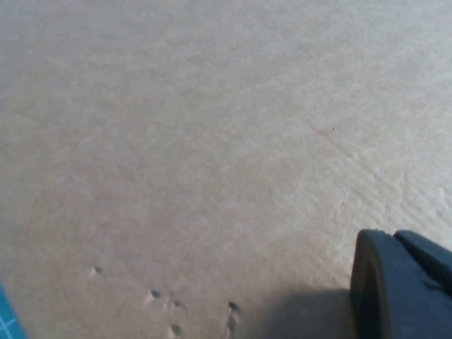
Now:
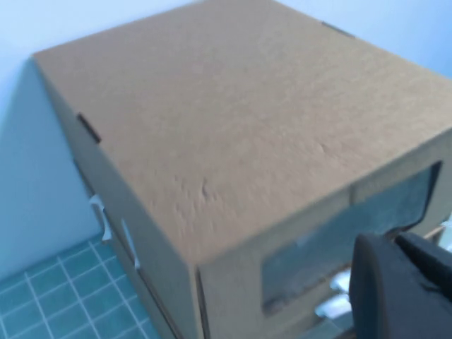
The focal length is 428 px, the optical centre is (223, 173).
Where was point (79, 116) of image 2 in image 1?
out of view
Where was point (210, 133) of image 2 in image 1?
[218, 158]
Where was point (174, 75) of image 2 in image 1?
[121, 9]
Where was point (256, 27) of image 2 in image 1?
out of view
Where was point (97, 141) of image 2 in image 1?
out of view
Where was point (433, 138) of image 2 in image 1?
out of view
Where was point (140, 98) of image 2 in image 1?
[48, 53]
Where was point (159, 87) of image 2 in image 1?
[92, 33]
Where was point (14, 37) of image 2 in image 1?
out of view
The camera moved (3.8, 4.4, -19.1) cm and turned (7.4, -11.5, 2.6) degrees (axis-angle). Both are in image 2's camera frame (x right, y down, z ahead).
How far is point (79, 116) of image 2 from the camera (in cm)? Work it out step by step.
Same point in image 1: out of view, so can't triangulate
Depth ~ 37.9 cm
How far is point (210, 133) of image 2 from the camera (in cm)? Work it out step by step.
Same point in image 1: (218, 158)
Lens distortion: small
Corrected for the turn = (218, 158) rotated by (-7.4, 11.5, -2.6) degrees = (306, 212)
Disparity in x = 306 - 210 = 96 px
Pixels from centre = 306 - 223 = 83 px
Depth = (focal length * move right - pixels from centre * move ahead) / disparity = (428 * 3.8 - 83 * (-19.1)) / 96 = (1626.4 - (-1585.3)) / 96 = 3211.7 / 96 = 33.5 cm
